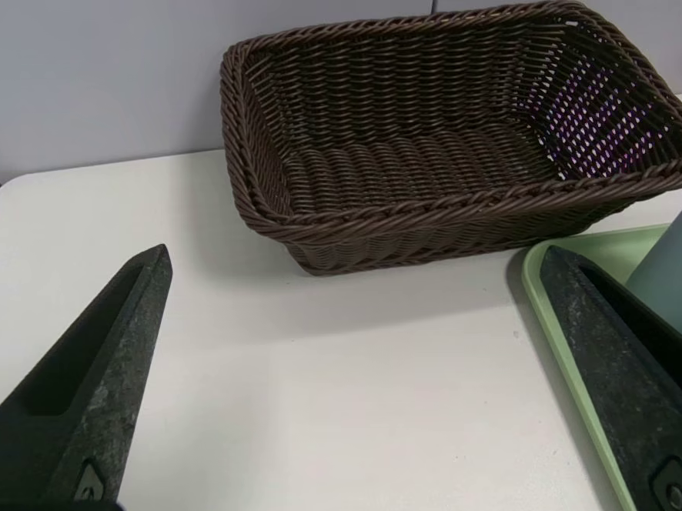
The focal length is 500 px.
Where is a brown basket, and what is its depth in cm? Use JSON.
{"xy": [444, 135], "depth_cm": 44.7}
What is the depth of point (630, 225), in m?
0.39
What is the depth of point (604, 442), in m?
0.29
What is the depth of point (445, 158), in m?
0.43
